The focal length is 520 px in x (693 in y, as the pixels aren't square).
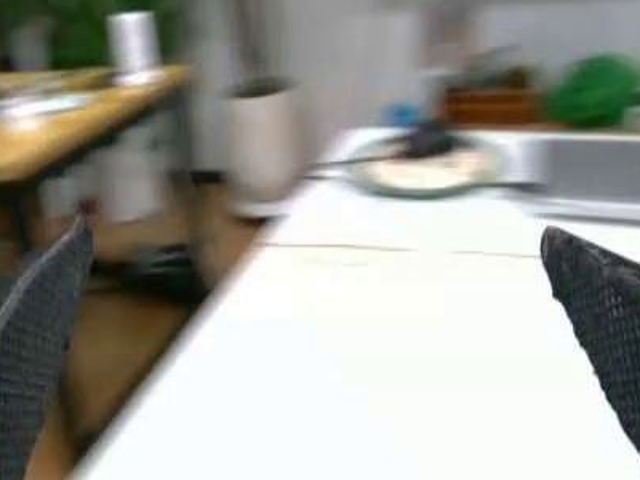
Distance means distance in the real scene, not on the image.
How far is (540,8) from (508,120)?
43.0cm

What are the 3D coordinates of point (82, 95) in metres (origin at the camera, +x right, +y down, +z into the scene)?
(-0.703, -0.323, 1.468)

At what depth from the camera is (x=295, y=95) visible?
7.979 feet

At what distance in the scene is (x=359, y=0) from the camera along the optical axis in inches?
95.55

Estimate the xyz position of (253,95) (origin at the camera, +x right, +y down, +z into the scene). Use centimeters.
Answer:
(-32.6, -53.5, 252.6)

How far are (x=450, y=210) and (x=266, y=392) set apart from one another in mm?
336

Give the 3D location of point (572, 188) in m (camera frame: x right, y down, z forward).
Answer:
(0.294, -0.046, 0.644)

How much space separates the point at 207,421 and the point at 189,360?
0.069m

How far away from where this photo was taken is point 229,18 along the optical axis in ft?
8.830

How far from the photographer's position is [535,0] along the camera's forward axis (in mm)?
2203

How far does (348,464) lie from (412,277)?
0.218 m

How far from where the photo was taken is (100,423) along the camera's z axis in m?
1.527

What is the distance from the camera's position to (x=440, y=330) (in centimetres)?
48.6

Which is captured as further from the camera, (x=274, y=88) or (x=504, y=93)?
(x=274, y=88)

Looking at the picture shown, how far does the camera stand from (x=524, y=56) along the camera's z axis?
2278 millimetres

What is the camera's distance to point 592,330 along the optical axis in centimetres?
11.1

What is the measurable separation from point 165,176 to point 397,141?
2.089 metres

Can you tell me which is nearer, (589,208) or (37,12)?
(589,208)

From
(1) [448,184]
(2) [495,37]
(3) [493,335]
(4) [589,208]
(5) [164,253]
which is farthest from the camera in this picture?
(2) [495,37]

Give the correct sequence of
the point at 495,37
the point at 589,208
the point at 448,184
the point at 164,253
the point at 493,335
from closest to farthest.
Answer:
1. the point at 493,335
2. the point at 589,208
3. the point at 448,184
4. the point at 164,253
5. the point at 495,37

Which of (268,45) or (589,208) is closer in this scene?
(589,208)

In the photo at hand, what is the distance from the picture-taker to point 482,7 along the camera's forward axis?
2261mm

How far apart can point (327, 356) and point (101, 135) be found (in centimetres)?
106.3
